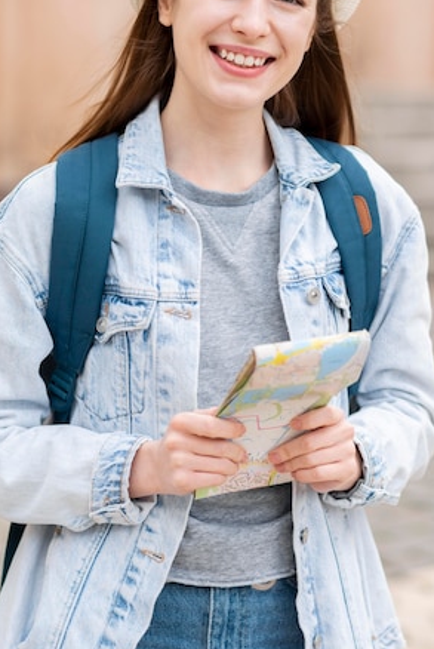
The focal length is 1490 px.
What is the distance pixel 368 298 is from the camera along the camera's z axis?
2.21 metres

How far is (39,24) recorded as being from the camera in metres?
11.0

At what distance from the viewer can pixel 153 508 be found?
2060mm

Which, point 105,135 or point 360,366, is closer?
point 360,366

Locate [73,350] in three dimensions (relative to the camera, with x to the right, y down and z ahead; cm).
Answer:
(-20, 4, 205)

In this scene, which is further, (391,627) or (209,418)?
(391,627)

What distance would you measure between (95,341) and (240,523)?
33 cm

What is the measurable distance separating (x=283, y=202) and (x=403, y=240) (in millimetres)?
206

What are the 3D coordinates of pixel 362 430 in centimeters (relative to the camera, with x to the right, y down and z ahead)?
(20, 15, 210)

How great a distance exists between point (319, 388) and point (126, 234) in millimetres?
388

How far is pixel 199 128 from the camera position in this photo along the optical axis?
2.20 metres

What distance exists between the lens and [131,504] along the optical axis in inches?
79.0

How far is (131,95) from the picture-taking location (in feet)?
7.49

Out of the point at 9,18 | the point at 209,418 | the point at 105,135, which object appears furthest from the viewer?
the point at 9,18

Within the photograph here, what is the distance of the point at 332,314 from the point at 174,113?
39 centimetres

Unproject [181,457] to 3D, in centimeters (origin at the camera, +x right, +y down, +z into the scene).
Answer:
(-5, 17, 189)

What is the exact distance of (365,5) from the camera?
13705 mm

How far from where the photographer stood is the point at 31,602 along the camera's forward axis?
210 cm

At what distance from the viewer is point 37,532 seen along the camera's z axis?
2110 millimetres

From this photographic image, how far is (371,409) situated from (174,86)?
0.57 m

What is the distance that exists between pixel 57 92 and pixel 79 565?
30.5 ft

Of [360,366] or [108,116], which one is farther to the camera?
[108,116]

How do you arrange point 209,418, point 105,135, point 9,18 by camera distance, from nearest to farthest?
point 209,418
point 105,135
point 9,18
